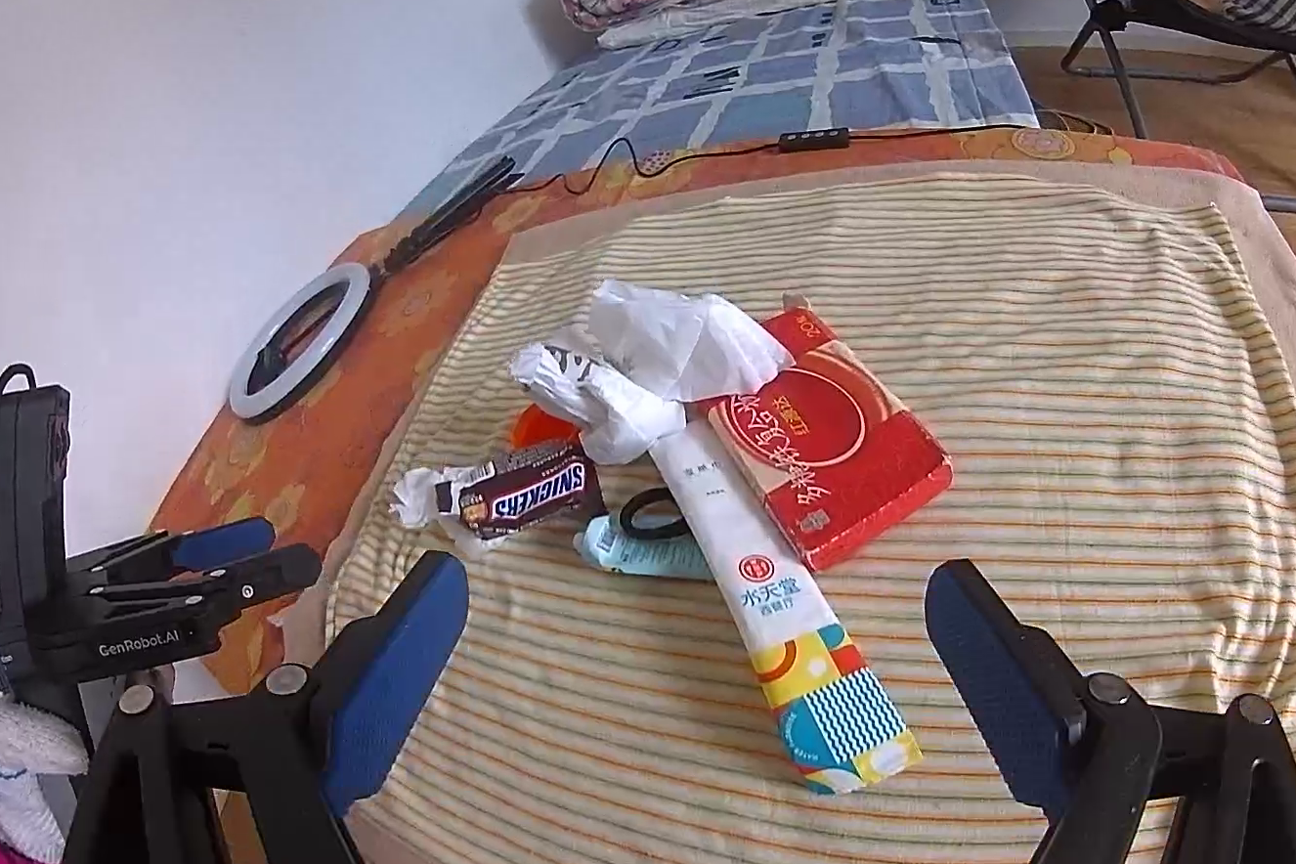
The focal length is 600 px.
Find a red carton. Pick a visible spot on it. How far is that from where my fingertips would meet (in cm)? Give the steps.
Where the fingertips would meet: at (697, 551), depth ≈ 12.9 cm
Red carton: at (836, 459), depth ≈ 25.9 cm
Forward = object depth − fingertip depth = 25.9 − 12.9 = 13.0 cm
Right of the fingertips ≈ 6.2 cm
Down from the fingertips ≈ -0.4 cm
Distance = √(forward² + right² + down²) = √(13.0² + 6.2² + (-0.4)²) = 14.4 cm
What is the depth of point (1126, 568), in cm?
19.6
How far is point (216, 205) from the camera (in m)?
0.623
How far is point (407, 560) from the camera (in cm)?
32.0
